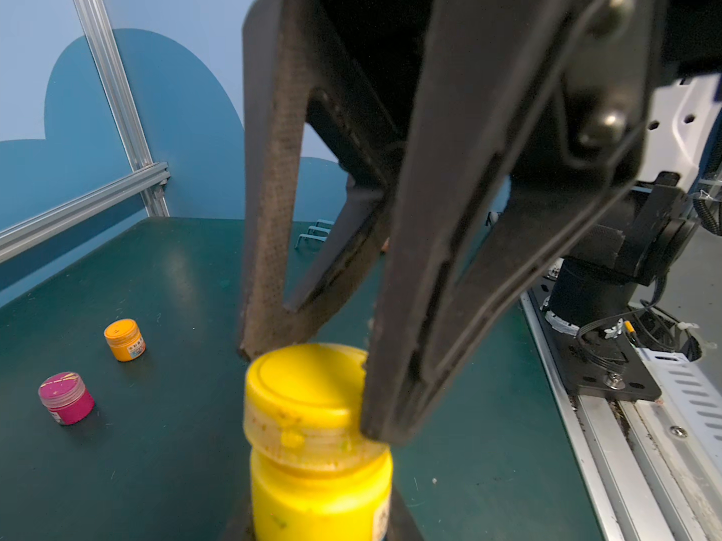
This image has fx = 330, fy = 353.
Q1. right or left: where does the yellow paint jar at (296, 375) have to go to get to the pink jar at (66, 398)?
[A] right [B] left
A1. B

Q2. Does moving the pink jar at (66, 398) to where the yellow paint jar at (296, 375) is mean moving it farther from the camera or closer to the camera?
[A] farther [B] closer
A2. B

